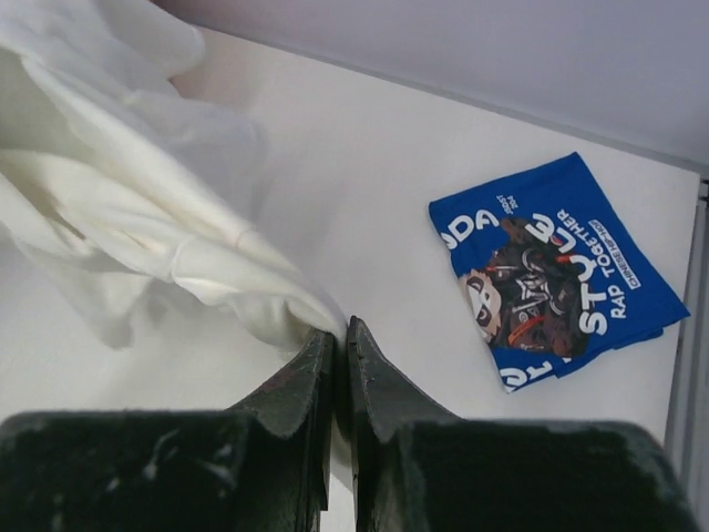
**Please compute the straight-line distance between the spot at pixel (504, 218) and the blue shirt @ (553, 273). Use centimetres.**
approx 8.5 centimeters

**For this image, determine the depth of the blue shirt @ (553, 273). Use centimetres.**
Around 49.8 centimeters.

**Camera distance of the spot at pixel (636, 264)? Use centimetres.**
49.8 centimeters or so.

